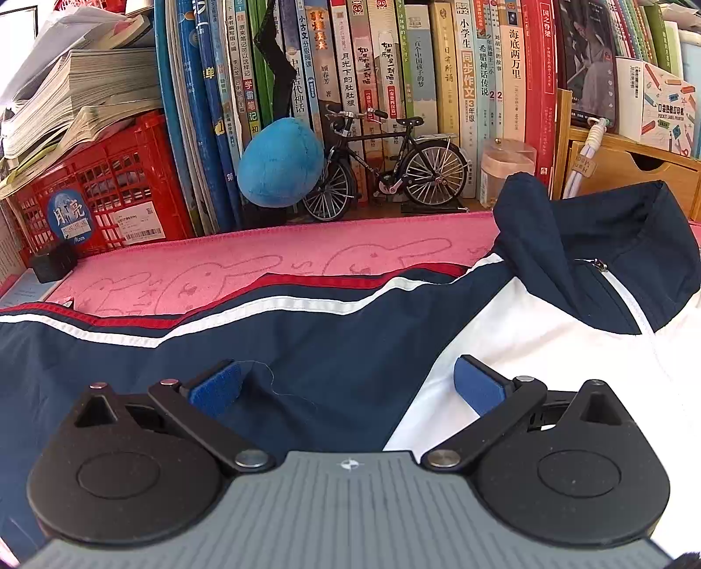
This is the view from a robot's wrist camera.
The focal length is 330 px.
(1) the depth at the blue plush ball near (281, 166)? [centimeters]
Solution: 23.6
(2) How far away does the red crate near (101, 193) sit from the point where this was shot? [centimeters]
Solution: 26.6
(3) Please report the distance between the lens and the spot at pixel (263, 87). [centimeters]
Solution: 24.3
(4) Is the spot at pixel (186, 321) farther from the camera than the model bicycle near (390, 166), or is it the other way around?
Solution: model bicycle near (390, 166)
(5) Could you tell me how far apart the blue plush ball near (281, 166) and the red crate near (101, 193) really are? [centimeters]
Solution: 21.5
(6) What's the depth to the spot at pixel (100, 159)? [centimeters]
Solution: 24.2
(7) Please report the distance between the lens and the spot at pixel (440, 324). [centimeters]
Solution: 16.0
